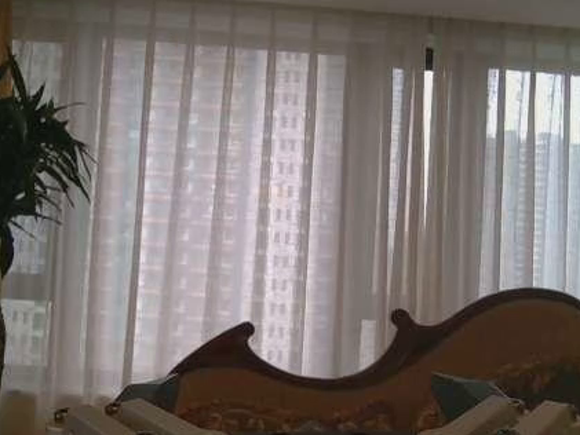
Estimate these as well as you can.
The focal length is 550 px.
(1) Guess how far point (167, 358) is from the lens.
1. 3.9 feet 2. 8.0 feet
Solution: 2.
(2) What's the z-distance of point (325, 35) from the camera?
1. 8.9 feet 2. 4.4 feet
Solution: 1.
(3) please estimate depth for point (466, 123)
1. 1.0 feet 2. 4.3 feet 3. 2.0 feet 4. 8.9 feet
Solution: 4.
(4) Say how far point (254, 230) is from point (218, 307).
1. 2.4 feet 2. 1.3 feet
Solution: 2.
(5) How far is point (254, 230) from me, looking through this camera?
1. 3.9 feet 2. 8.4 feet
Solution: 2.
